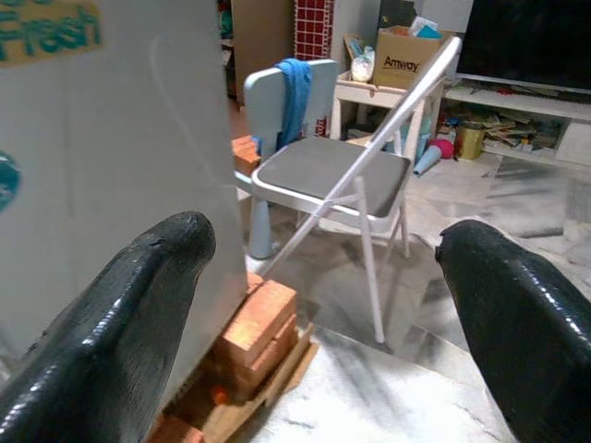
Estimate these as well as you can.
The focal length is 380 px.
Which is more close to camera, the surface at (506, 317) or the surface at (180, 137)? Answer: The surface at (506, 317).
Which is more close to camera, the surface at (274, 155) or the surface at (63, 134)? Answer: The surface at (63, 134).
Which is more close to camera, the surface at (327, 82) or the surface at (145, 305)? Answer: The surface at (145, 305).
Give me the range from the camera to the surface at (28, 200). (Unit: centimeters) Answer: 37.0 cm.
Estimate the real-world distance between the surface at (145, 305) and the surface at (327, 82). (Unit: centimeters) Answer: 120.8 cm.
